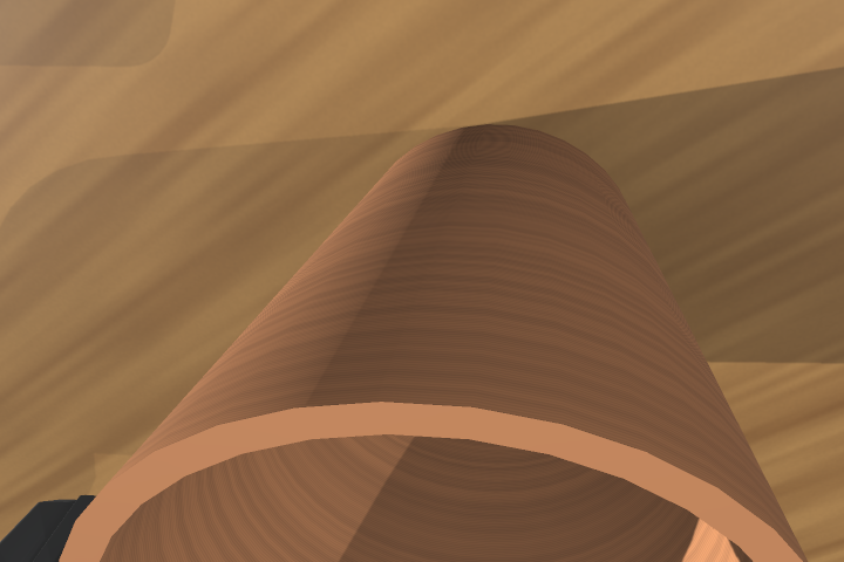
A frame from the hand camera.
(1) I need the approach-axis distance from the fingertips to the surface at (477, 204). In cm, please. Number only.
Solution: 1.5
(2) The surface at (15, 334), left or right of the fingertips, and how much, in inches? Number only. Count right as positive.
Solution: -3.9
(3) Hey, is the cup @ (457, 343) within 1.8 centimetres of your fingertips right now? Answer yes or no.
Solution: No.
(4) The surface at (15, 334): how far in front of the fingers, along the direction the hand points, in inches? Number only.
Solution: 2.5
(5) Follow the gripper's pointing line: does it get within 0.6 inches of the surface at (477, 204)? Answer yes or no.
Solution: No.
